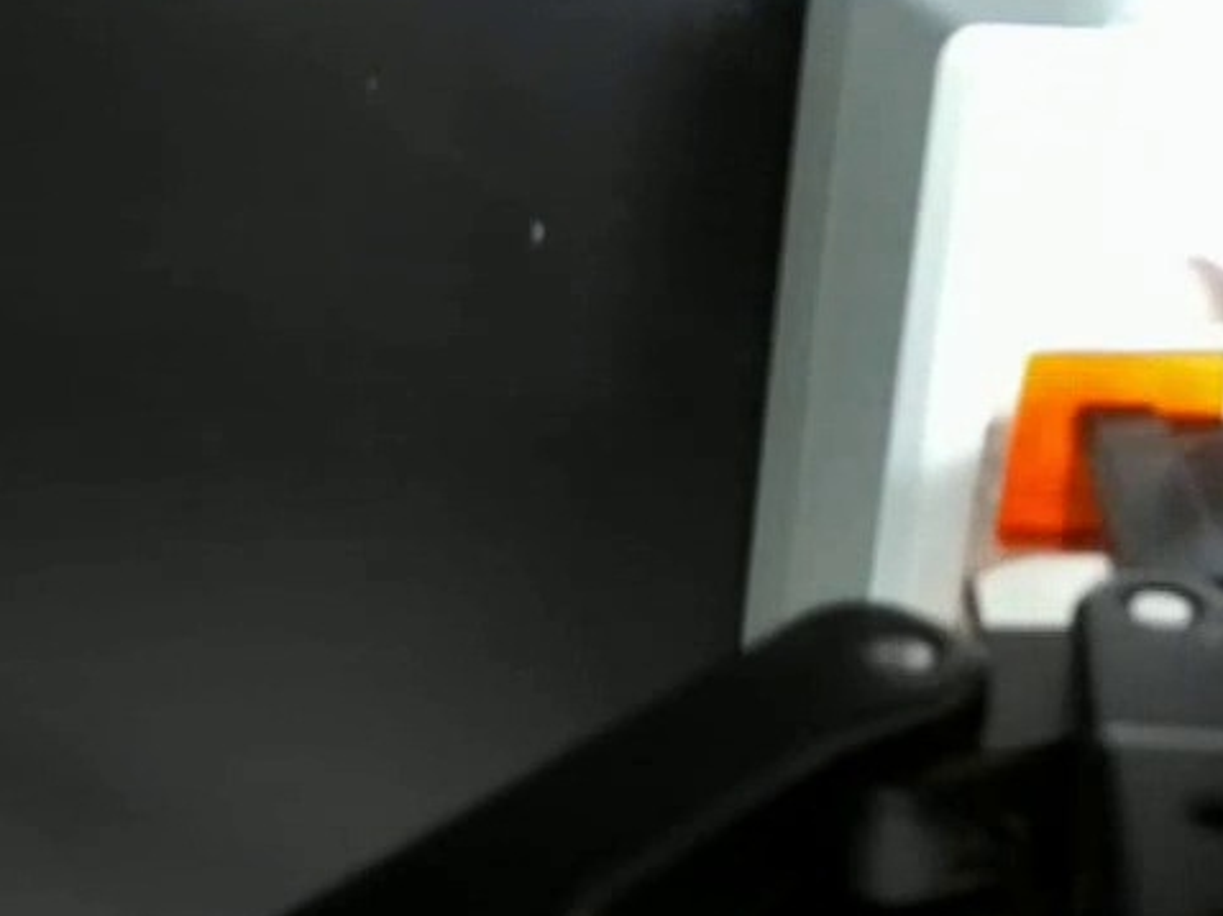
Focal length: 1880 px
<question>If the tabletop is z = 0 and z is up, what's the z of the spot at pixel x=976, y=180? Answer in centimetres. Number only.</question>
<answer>3.4</answer>
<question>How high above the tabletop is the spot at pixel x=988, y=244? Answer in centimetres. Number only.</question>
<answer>3.4</answer>
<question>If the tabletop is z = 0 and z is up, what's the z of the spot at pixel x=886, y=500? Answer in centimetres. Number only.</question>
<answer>3.2</answer>
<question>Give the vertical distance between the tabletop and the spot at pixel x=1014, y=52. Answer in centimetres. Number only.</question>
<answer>3.5</answer>
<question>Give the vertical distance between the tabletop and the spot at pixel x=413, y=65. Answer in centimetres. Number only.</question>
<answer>0.0</answer>
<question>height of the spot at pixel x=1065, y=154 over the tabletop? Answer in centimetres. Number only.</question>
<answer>3.5</answer>
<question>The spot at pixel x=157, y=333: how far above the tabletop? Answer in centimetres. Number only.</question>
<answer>0.0</answer>
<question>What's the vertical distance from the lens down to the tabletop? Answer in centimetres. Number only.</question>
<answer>18.0</answer>
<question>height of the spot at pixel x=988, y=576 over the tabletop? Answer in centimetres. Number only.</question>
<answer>3.5</answer>
